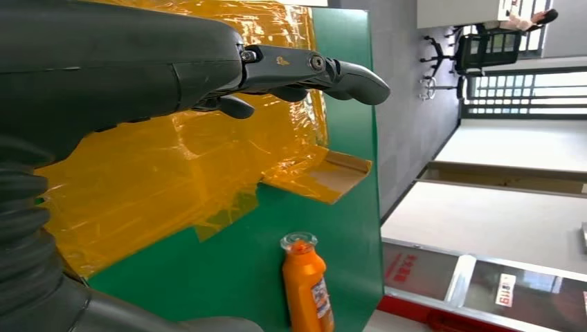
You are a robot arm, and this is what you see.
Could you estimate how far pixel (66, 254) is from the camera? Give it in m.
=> 0.252 m
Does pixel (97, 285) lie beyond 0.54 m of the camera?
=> no
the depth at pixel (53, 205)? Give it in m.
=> 0.243 m
